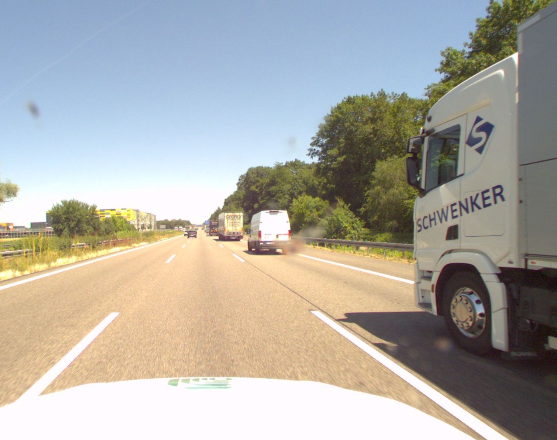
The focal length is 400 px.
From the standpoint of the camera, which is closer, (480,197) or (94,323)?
(480,197)

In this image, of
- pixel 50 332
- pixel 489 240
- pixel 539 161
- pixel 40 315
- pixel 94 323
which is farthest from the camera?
pixel 40 315

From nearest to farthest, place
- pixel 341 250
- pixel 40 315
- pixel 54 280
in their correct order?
pixel 40 315
pixel 54 280
pixel 341 250

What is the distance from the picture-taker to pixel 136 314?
6981 mm

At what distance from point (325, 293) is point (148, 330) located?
16.4 feet

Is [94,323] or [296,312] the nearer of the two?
[94,323]

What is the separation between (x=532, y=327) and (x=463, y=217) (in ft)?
5.25

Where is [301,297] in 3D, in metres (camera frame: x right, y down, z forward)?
(0.41, 1.77, 9.49)

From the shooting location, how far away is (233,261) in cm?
1950

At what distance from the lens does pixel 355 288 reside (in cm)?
1082

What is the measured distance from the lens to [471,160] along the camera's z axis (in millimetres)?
5553

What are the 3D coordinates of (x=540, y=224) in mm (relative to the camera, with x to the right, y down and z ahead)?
(2361, 56, 4377)

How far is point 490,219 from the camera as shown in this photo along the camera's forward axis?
5031 mm

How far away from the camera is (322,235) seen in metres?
38.1

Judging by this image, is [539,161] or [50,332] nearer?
[539,161]

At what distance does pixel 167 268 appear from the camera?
16.0m

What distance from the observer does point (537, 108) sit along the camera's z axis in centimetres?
454

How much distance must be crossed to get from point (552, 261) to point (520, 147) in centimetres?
114

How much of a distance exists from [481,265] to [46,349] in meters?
5.45

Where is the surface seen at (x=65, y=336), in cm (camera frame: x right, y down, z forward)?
(-319, 172, 540)

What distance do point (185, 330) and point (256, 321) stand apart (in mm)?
1309

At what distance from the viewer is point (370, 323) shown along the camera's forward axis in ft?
22.5

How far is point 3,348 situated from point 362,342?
485 centimetres
